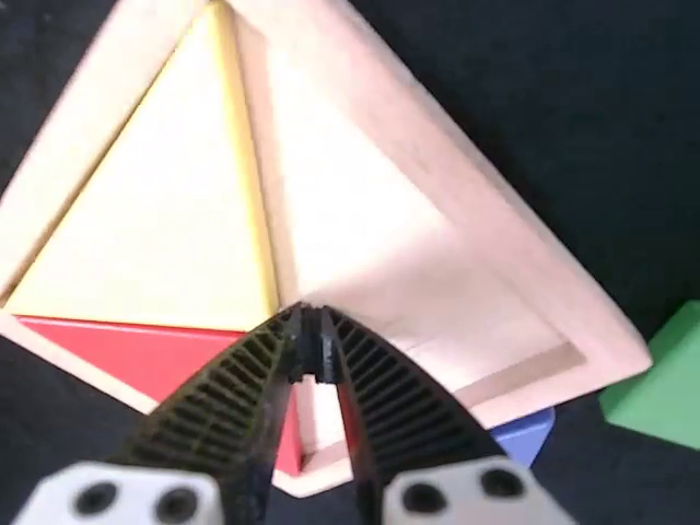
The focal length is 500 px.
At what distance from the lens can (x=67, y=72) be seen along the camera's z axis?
0.303ft

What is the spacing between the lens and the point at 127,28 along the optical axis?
8.3 cm

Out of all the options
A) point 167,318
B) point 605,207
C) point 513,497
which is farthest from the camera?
point 167,318

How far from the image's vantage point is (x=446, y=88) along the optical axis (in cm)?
8.5

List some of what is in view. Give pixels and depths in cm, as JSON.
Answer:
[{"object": "square wooden tray", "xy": [470, 170], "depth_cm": 9.0}]

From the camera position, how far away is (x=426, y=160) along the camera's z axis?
0.090 meters

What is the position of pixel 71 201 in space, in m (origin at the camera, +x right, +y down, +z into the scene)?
(-0.059, -0.012, 0.109)

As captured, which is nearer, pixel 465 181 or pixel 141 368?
pixel 465 181

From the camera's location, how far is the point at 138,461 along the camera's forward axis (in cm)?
8.4

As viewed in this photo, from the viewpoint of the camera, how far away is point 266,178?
4.05 inches

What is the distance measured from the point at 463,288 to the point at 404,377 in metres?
0.026

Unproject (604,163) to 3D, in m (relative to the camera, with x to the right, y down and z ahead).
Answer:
(0.047, -0.017, 0.090)

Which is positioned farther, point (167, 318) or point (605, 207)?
point (167, 318)

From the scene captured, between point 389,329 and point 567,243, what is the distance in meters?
0.048

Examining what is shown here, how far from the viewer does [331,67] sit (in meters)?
0.083

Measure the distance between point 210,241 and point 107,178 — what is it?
0.080 feet

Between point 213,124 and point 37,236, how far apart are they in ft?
0.186

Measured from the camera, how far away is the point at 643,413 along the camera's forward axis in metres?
0.117
